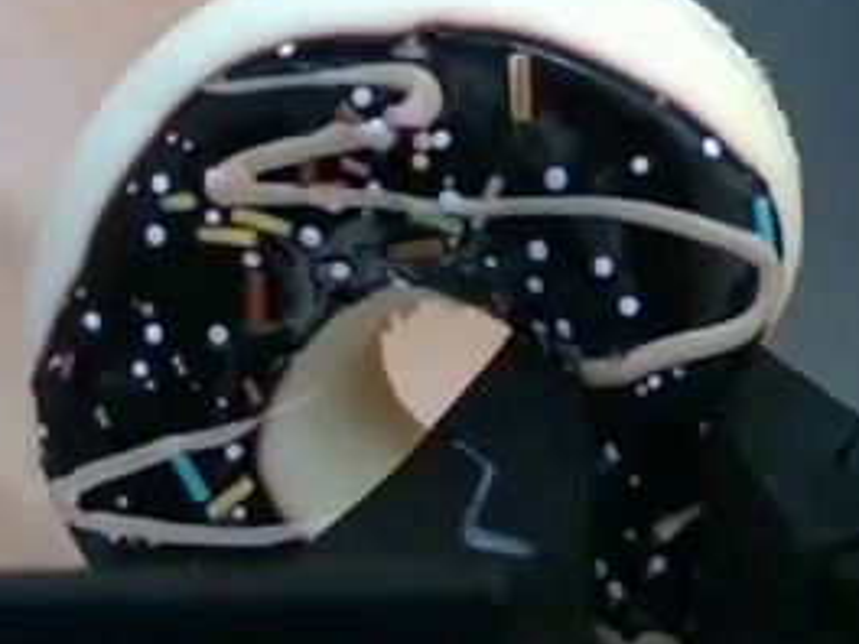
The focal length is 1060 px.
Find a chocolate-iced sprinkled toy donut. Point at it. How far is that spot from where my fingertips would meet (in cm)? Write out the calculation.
Where the fingertips would meet: at (639, 347), depth ≈ 10.9 cm
Chocolate-iced sprinkled toy donut: at (453, 115), depth ≈ 8.3 cm
Forward = object depth − fingertip depth = 8.3 − 10.9 = -2.6 cm
Right of the fingertips ≈ -1.7 cm
Down from the fingertips ≈ -2.3 cm
Distance = √(forward² + right² + down²) = √((-2.6)² + (-1.7)² + (-2.3)²) = 3.9 cm
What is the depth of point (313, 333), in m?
0.093
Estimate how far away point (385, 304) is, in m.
0.091
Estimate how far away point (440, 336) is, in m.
0.131
